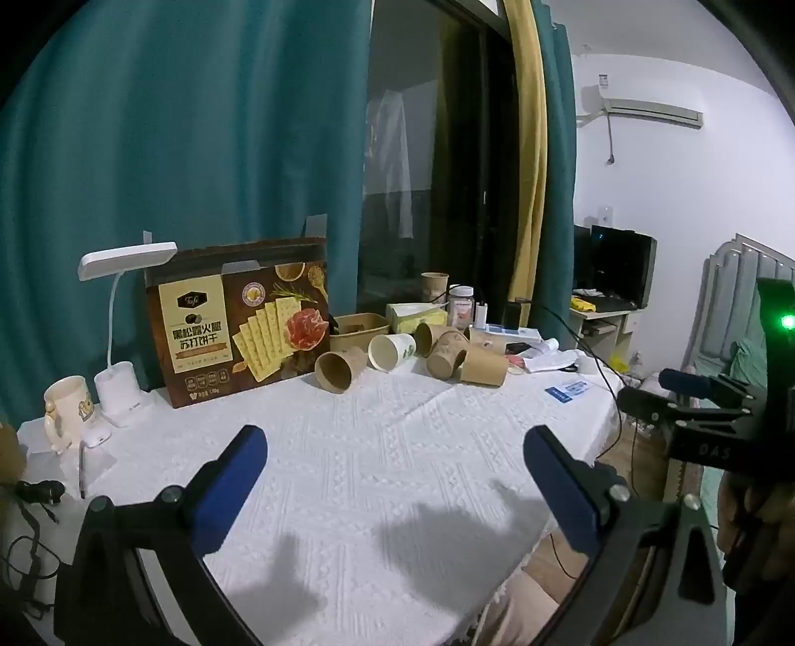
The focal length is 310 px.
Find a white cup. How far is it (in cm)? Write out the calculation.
Location: (387, 351)
Edges: (391, 334), (393, 369)
Apparent span = sqrt((393 - 391)^2 + (369 - 334)^2) = 35 px
Physical span: about 6.7 cm
Depth = focal length * physical span / apparent span = 310 * 6.7 / 35 = 59.3 cm
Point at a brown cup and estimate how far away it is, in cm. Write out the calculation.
Location: (335, 371)
Edges: (324, 353), (355, 378)
Apparent span = sqrt((355 - 324)^2 + (378 - 353)^2) = 40 px
Physical span: about 7.3 cm
Depth = focal length * physical span / apparent span = 310 * 7.3 / 40 = 56.6 cm
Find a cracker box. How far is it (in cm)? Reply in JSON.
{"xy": [238, 317], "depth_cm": 46.8}
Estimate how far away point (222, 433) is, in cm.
39.1
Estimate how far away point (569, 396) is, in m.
0.505
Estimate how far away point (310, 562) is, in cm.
22.5
